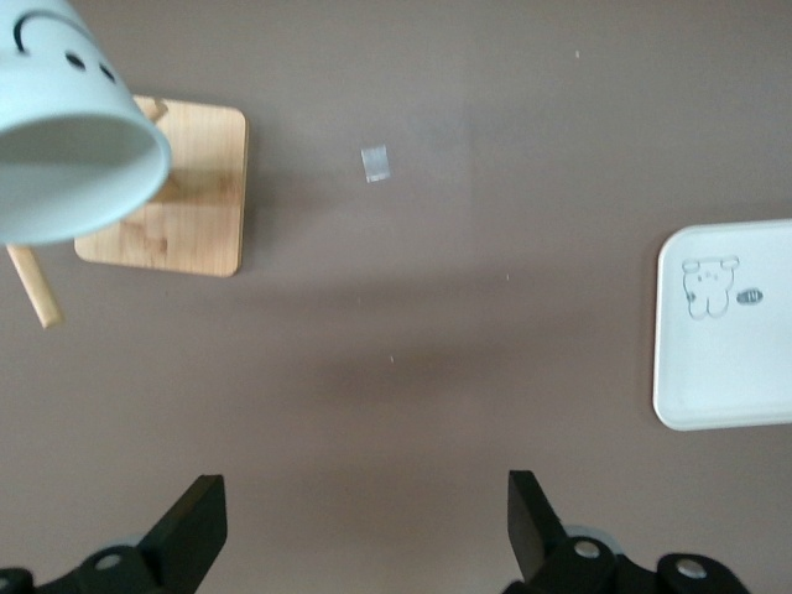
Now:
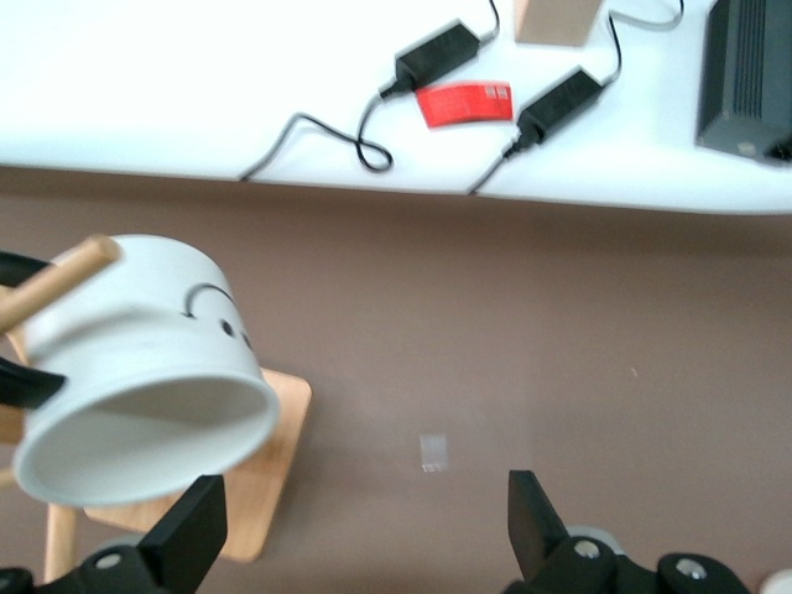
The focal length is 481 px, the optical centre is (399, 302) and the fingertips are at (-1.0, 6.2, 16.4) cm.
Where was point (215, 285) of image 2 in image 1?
[47, 11]
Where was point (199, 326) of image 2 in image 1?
[39, 62]
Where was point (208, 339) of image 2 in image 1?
[56, 76]
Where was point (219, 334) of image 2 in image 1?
[67, 69]
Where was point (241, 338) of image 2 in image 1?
[99, 71]
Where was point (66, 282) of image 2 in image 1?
out of view
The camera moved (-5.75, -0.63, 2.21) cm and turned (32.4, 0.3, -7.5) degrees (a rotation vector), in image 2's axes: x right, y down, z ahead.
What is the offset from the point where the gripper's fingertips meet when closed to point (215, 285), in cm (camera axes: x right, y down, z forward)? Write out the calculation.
In image 1: (47, 11)
Lens distortion: small
Corrected for the turn = (47, 11) rotated by (-32.4, -0.3, 7.5) degrees = (119, 276)
Parallax in x = 119 - 215 = -96 px
Pixels from centre = 119 - 399 = -280 px
Depth = (focal length × move right - pixels from centre × move ahead) / parallax = (481 × (-5.75) - (-280) × 2.21) / (-96) = (-2765.75 - (-618.8)) / (-96) = -2146.95 / (-96) = 22.4 cm
Right of the camera = (x - centre x) × depth / focal length = (215 - 399) × 22.4 / 481 = -8.6 cm
Down from the camera = (y - centre y) × depth / focal length = (285 - 302) × 22.4 / 481 = -0.8 cm
Offset = (right, down, depth) - fingertips = (-8.6, -0.8, 22.4) - (-1.0, 6.2, 16.4) = (-7.6, -7.0, 6.0) cm
Between the fingers? no
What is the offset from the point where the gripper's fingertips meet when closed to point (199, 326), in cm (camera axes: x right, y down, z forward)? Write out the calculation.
In image 1: (39, 62)
Lens distortion: small
Corrected for the turn = (39, 62) rotated by (-32.4, -0.3, 7.5) degrees = (93, 312)
Parallax in x = 93 - 199 = -106 px
Pixels from centre = 93 - 399 = -306 px
Depth = (focal length × move right - pixels from centre × move ahead) / parallax = (481 × (-5.75) - (-306) × 2.21) / (-106) = (-2765.75 - (-676.26)) / (-106) = -2089.49 / (-106) = 19.7 cm
Right of the camera = (x - centre x) × depth / focal length = (199 - 399) × 19.7 / 481 = -8.2 cm
Down from the camera = (y - centre y) × depth / focal length = (326 - 302) × 19.7 / 481 = 1.0 cm
Offset = (right, down, depth) - fingertips = (-8.2, 1.0, 19.7) - (-1.0, 6.2, 16.4) = (-7.2, -5.2, 3.3) cm
Between the fingers? no
